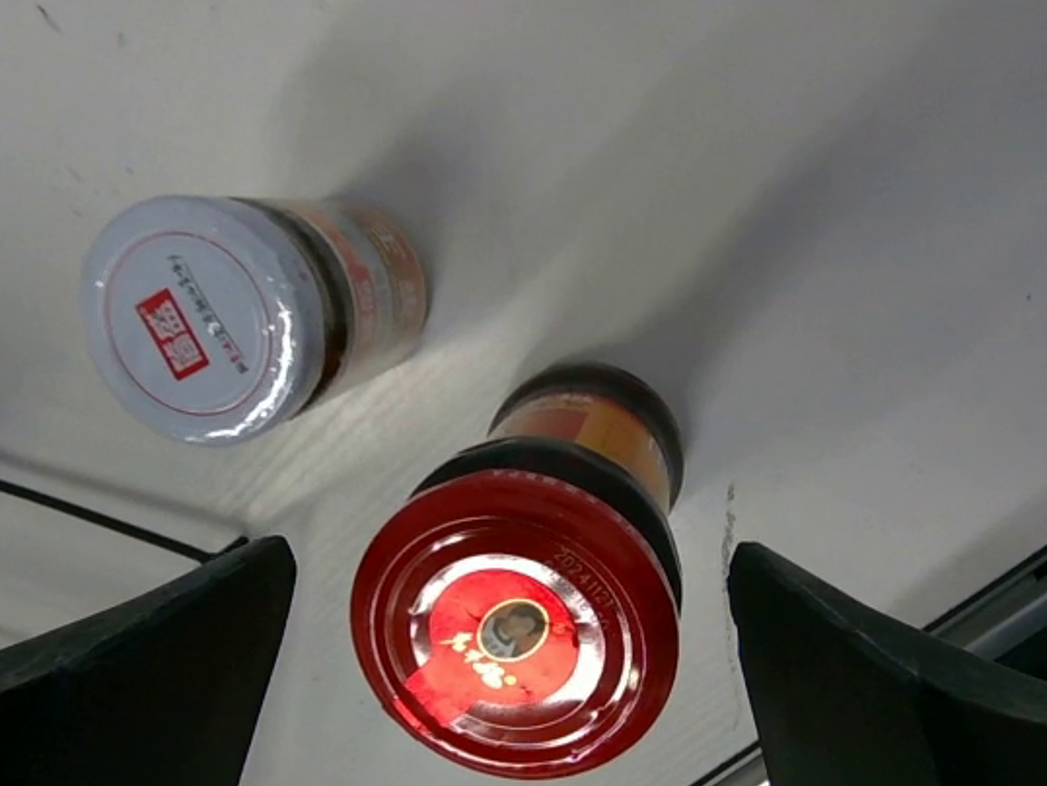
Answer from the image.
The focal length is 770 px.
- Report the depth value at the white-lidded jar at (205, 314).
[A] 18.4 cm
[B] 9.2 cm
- A
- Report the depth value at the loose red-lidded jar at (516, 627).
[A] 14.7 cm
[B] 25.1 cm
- A
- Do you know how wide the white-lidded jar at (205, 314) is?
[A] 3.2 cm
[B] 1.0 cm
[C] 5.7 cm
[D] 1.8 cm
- C
